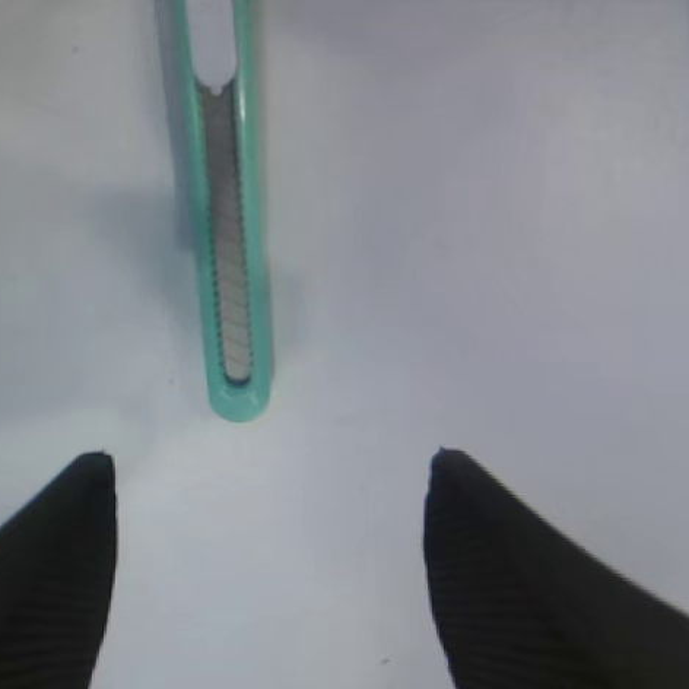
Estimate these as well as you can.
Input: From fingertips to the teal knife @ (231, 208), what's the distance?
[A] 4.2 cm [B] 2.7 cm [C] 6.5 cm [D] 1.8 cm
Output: C
